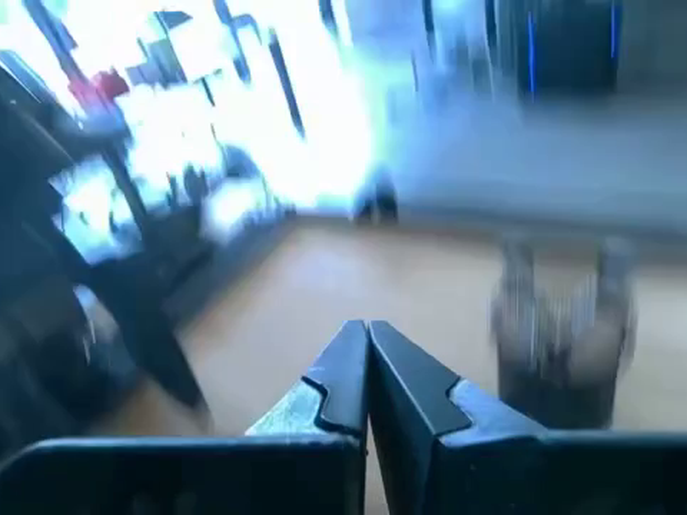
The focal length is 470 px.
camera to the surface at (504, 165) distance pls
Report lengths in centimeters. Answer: 234.1 centimeters or so.
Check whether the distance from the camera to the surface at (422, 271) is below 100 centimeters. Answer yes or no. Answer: yes
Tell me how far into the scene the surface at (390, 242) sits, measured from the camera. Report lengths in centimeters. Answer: It's roughly 58.4 centimeters from the lens.
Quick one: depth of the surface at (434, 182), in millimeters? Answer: Its depth is about 2375 millimeters.
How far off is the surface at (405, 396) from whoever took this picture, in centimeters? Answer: About 7.2 centimeters from the camera.
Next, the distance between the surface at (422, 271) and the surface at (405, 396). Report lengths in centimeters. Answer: I get 46.0 centimeters.
